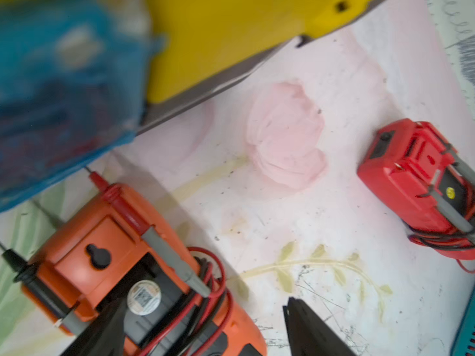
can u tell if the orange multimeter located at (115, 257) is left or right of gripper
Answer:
left
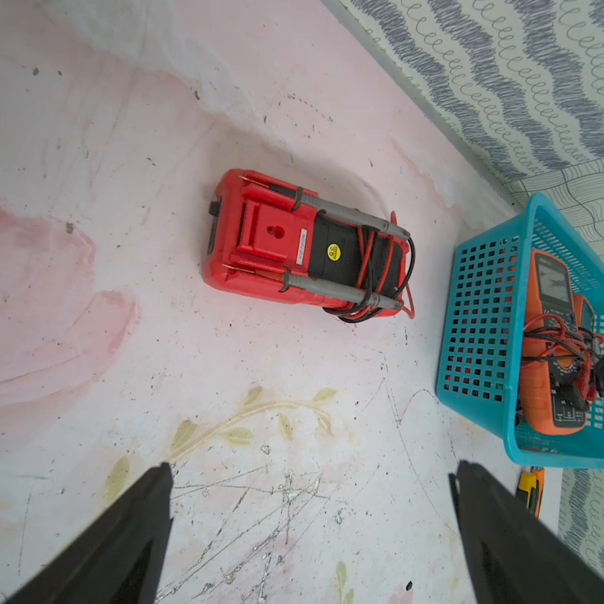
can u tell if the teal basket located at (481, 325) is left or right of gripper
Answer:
right
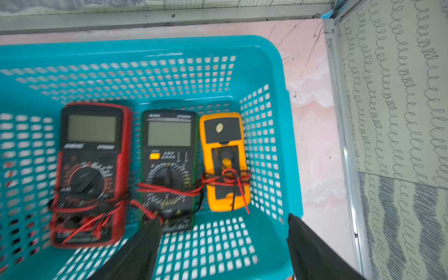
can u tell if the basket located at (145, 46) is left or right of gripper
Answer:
left
